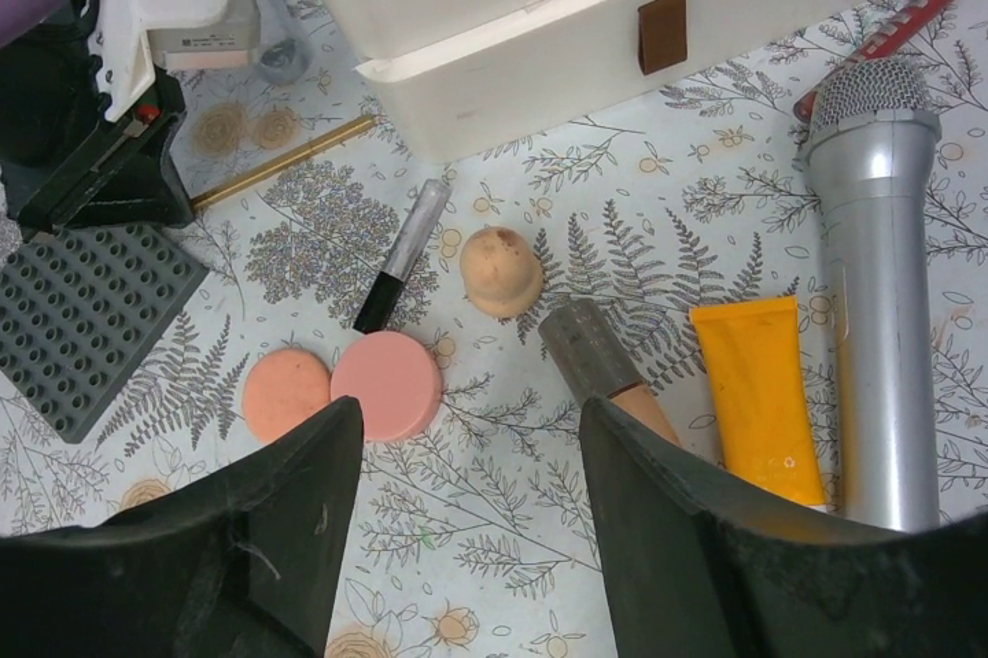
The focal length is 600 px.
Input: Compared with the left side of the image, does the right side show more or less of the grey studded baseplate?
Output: less
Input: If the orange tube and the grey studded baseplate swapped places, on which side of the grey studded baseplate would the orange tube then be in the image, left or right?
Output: left
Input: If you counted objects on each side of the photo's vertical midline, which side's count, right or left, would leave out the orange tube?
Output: left
